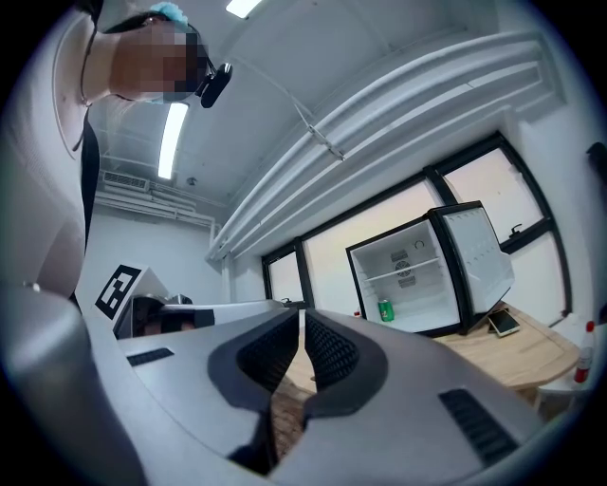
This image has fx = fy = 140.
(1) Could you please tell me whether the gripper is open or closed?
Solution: Nearly closed, with a narrow gap.
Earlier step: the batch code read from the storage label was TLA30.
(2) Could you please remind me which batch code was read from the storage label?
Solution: The batch code read from the storage label was TLA30.
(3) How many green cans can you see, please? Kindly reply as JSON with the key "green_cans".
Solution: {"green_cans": 1}
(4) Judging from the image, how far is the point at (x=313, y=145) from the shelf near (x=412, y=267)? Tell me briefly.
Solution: My estimate is 98 centimeters.
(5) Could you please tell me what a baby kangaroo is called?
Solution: A joey.
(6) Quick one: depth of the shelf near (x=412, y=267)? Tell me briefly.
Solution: The camera is 55 centimeters from the shelf near (x=412, y=267).
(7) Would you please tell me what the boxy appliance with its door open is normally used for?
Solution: It is normally used for keeping food and drinks cold.
